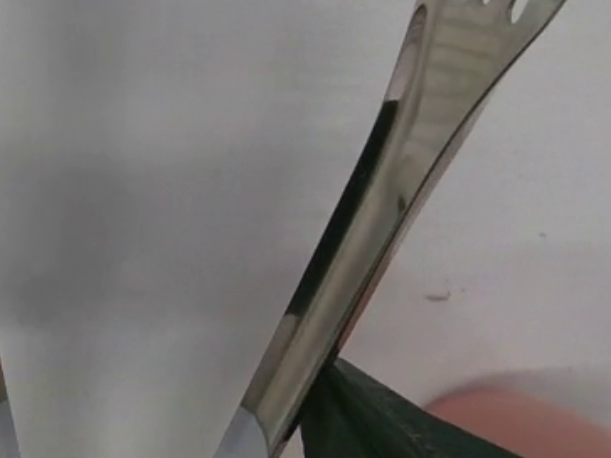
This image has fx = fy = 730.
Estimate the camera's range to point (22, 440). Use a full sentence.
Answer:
Measured from the camera, point (22, 440) is 183 mm away.
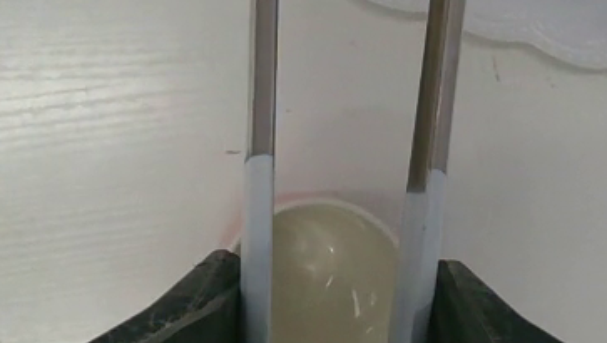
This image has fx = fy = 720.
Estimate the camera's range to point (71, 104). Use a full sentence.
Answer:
Measured from the camera, point (71, 104) is 365 mm away.
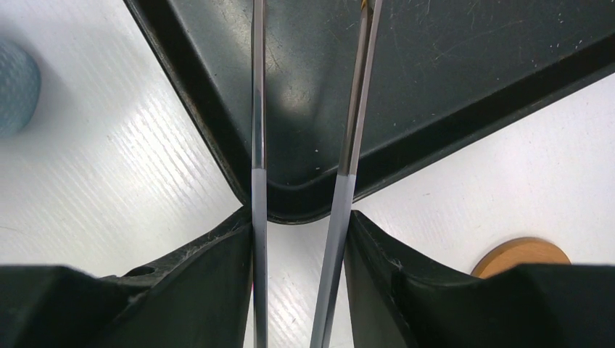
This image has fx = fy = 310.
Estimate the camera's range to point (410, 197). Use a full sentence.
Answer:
Measured from the camera, point (410, 197) is 214 mm away.
